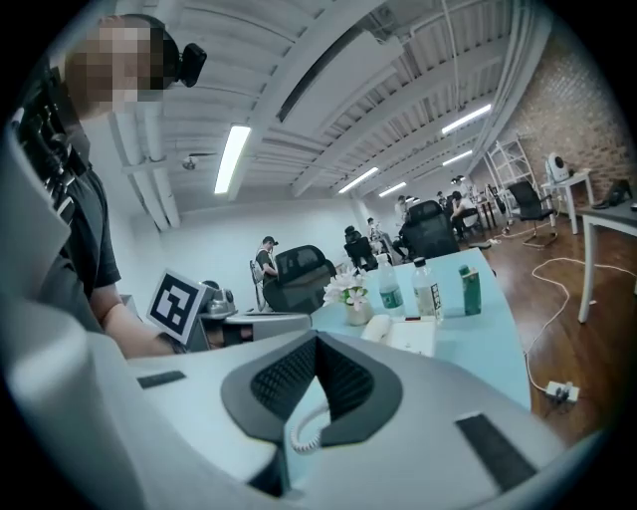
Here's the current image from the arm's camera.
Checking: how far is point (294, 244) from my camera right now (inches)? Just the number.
131.2
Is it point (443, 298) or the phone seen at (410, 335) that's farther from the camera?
point (443, 298)
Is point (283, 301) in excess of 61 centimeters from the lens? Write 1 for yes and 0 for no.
1
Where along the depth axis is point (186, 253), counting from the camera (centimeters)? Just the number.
210.8
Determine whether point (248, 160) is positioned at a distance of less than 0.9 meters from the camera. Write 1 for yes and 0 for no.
0
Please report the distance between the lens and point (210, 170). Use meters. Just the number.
2.011
